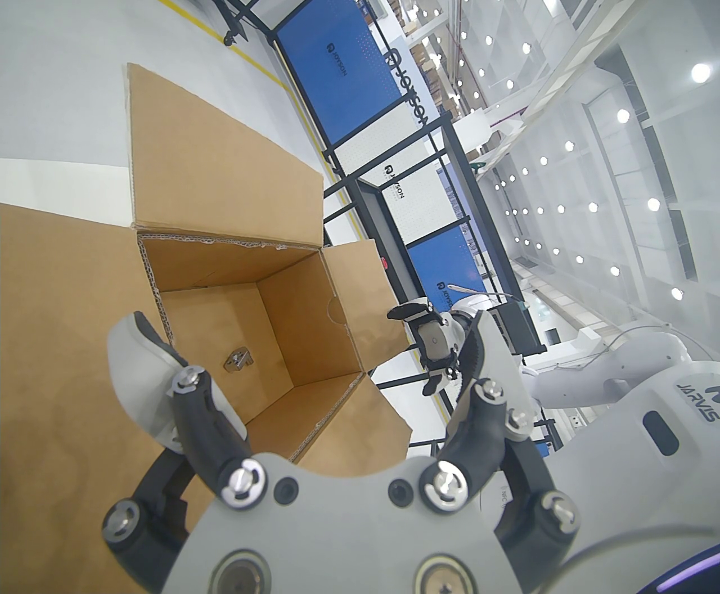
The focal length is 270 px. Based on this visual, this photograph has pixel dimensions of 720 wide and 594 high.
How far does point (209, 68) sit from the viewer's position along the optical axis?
1734 mm

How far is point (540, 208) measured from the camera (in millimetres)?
5190

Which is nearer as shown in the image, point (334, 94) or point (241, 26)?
point (241, 26)

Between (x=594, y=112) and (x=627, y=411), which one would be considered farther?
(x=594, y=112)

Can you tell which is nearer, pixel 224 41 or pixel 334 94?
pixel 224 41

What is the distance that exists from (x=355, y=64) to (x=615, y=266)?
5.07m

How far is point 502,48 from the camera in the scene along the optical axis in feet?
13.28

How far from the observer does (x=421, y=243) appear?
2855mm

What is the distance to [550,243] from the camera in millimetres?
5292

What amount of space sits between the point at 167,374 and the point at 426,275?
3013 mm

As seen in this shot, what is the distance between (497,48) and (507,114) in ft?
4.21

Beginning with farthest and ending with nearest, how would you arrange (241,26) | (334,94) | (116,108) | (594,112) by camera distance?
(594,112) → (334,94) → (241,26) → (116,108)

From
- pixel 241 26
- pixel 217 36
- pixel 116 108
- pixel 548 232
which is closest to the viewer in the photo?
pixel 116 108

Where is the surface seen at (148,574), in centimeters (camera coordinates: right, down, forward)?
(-4.5, 6.3, 5.5)

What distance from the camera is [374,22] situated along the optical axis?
2.52m

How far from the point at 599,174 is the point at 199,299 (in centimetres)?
578.0

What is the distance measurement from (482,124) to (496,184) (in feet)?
6.02

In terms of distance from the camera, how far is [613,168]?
3.86m

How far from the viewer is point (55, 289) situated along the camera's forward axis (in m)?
0.13

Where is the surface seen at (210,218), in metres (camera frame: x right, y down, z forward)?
(-0.122, -0.076, 0.242)

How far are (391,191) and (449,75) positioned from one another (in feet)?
11.02

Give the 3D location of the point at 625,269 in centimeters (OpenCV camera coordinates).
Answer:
(456.0, -52.2, 408.5)

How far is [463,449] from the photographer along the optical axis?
68 millimetres
